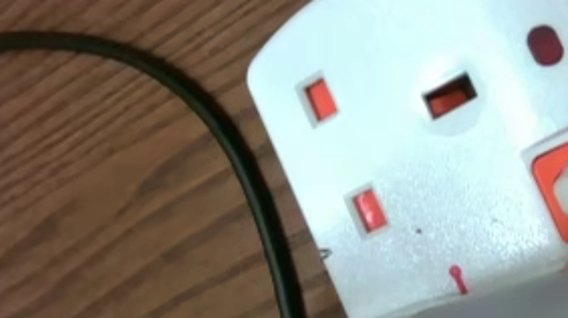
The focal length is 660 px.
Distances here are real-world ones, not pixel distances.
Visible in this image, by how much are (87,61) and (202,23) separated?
3.8cm

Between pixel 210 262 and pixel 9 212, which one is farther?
pixel 9 212

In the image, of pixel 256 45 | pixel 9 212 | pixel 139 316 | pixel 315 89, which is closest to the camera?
pixel 315 89

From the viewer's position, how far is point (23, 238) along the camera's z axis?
20.0cm

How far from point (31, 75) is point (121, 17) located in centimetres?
3.5

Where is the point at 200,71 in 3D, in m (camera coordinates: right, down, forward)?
(-0.019, -0.021, 0.166)

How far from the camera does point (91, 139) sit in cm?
18.5

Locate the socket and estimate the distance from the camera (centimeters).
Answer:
(442,93), 10.8 centimeters

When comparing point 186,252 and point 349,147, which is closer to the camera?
point 349,147

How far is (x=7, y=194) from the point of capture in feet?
0.66

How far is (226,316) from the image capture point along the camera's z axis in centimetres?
16.3

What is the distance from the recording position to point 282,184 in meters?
0.15

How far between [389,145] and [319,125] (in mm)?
15

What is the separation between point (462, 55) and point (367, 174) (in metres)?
0.03

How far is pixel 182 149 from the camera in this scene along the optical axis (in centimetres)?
16.9

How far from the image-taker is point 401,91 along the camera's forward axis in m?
0.11

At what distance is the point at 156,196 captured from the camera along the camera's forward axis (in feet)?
0.57

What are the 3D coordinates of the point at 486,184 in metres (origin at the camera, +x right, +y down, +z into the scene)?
(0.033, 0.004, 0.104)
